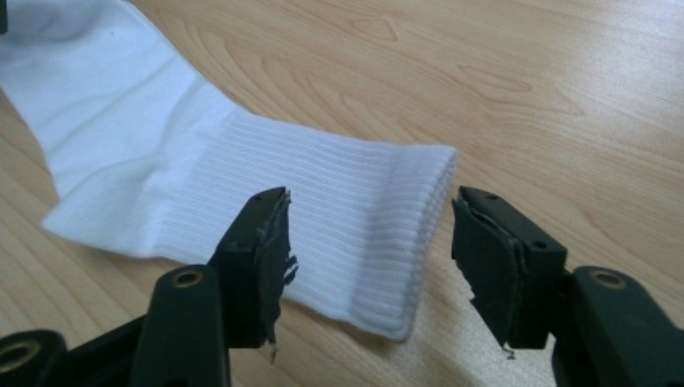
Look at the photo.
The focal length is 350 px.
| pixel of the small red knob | no small red knob in view |
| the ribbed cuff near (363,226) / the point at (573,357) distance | 0.07 m |
